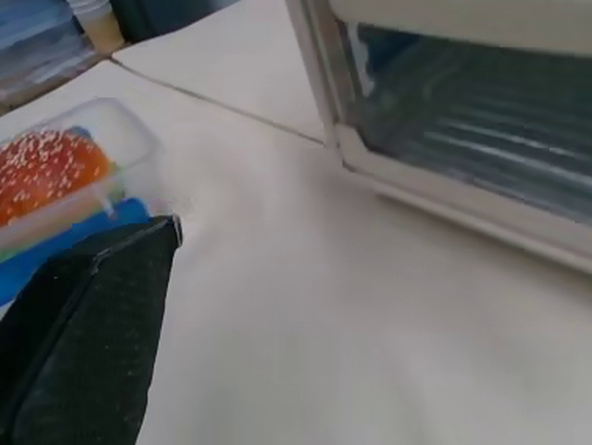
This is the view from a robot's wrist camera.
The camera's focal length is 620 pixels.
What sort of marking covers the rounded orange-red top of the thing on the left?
Small pale specks, like sesame seeds

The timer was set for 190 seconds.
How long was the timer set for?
190 seconds

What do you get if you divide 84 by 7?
12

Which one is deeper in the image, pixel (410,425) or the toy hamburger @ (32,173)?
the toy hamburger @ (32,173)

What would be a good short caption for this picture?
A robot gripper hovers near a boxed burger and a glass-fronted appliance on a pale counter.

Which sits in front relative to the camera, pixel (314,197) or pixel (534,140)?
pixel (534,140)

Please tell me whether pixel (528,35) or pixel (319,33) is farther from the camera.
pixel (319,33)

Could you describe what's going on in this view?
A dark gripper finger reaches in from the lower left over a pale countertop, next to a clear plastic container with a burger-like item inside. A light-coloured appliance with a glass front, resembling a toaster oven, stands at the upper right. More containers are partly visible in the top left corner.

